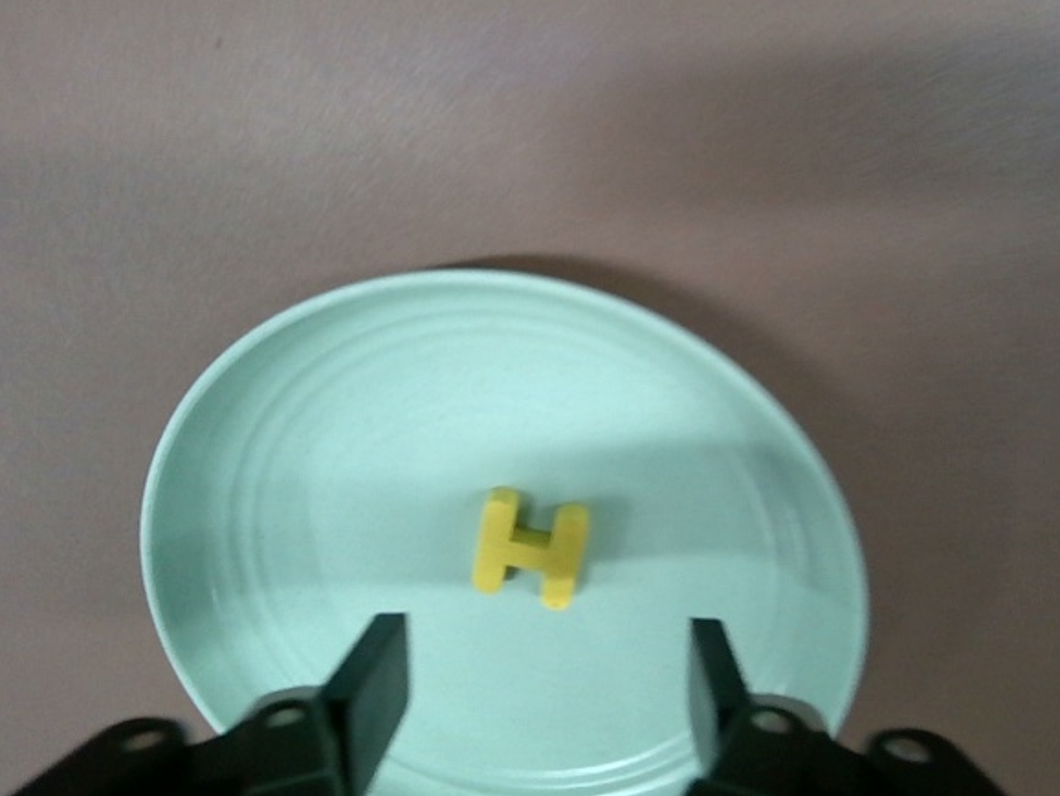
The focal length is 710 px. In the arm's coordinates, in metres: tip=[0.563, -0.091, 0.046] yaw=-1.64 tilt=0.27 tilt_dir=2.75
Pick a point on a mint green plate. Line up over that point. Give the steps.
Mint green plate: pixel (332, 457)
Where the gripper would land: (567, 574)
Offset right in the picture ≈ -0.068 m
Offset up in the picture ≈ 0.031 m
Picture right, in the arm's axes = (cos(yaw), sin(yaw)) = (cos(-1.64), sin(-1.64)) = (-0.069, -0.998)
Picture up, in the arm's axes = (-sin(yaw), cos(yaw)) = (0.998, -0.069)
Move = offset right · picture right + offset up · picture up = -0.068 · (-0.069, -0.998) + 0.031 · (0.998, -0.069) = (0.036, 0.066) m
Target = tip + move = (0.563, -0.091) + (0.036, 0.066) = (0.599, -0.025) m
Distance to move = √(0.036² + 0.066²) = 0.075 m
Lined up already (within 0.02 m)? 0.075 ≥ 0.02, so no
